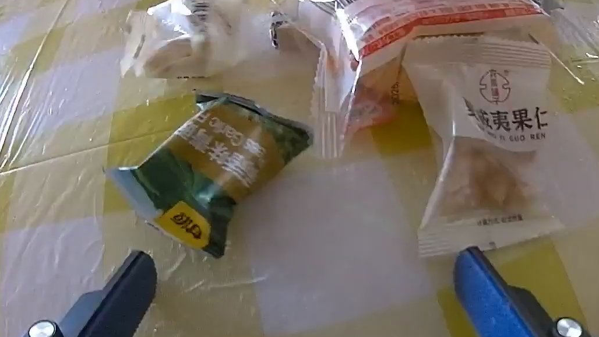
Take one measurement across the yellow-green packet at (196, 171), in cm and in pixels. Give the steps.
Real size ~ 5.5 cm
Edge pixels: (154, 225), (252, 102)
Apparent size = sqrt((252 - 154)**2 + (225 - 102)**2) = 157 px
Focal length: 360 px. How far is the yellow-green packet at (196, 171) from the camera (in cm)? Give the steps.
Distance from the camera = focal length * real size / apparent size = 360 * 5.5 / 157 = 12.6 cm
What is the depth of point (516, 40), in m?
0.116
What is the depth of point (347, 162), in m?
0.140
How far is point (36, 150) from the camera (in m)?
0.145
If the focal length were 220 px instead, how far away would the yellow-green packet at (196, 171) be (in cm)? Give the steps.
Distance from the camera = focal length * real size / apparent size = 220 * 5.5 / 157 = 7.7 cm
